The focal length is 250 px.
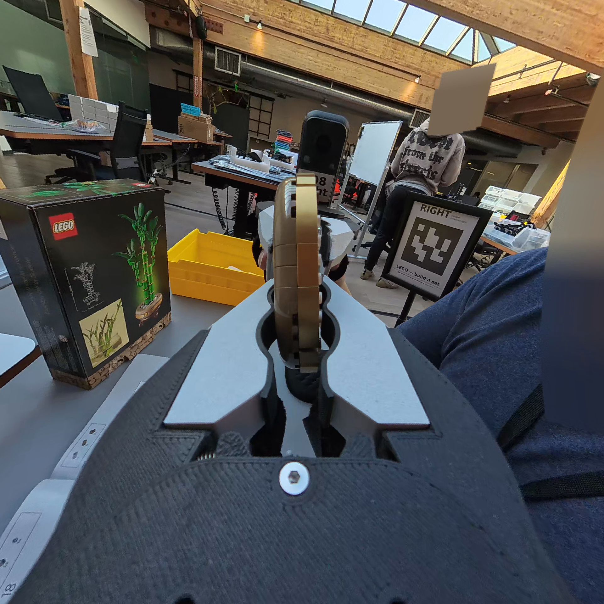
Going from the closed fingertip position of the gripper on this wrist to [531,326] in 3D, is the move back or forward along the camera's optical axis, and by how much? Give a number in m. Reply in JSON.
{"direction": "forward", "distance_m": 0.103}

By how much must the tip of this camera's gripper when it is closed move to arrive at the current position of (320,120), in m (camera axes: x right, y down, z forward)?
(0.018, -0.153, 0.080)

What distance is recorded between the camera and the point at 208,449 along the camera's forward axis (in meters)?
0.062

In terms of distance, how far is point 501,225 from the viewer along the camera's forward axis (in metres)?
2.232

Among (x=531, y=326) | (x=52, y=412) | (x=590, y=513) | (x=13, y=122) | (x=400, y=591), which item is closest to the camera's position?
(x=400, y=591)

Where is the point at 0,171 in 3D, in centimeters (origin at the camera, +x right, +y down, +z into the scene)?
(-368.4, -159.7, 309.6)

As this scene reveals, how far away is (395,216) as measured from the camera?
95.17 inches

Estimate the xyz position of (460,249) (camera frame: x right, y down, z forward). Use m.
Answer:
(0.479, -0.159, 0.765)

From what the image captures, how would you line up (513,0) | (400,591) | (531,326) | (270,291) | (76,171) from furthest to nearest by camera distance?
(513,0) → (76,171) → (531,326) → (270,291) → (400,591)

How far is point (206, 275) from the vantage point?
0.575 m

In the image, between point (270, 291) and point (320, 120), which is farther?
point (320, 120)

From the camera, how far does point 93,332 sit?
1.134 ft

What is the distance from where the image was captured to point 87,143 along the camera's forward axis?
2.086 m

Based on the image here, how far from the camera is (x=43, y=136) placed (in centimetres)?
163.0

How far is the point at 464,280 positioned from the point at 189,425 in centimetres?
407.2

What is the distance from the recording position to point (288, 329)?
103mm

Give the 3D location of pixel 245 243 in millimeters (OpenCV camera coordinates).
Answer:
(-165, -169, 738)

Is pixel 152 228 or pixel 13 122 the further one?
pixel 13 122

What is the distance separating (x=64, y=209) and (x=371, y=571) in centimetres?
37.0

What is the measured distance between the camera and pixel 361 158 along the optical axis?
3155mm

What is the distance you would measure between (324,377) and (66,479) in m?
0.375

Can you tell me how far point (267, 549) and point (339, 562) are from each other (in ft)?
0.039

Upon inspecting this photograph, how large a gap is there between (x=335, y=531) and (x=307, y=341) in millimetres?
64

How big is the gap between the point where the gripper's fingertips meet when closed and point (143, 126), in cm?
282.5

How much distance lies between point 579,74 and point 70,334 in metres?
6.957

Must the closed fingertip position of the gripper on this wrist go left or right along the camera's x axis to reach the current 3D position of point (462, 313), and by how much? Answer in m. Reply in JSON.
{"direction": "right", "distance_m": 0.214}

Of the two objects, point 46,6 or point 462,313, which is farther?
point 46,6
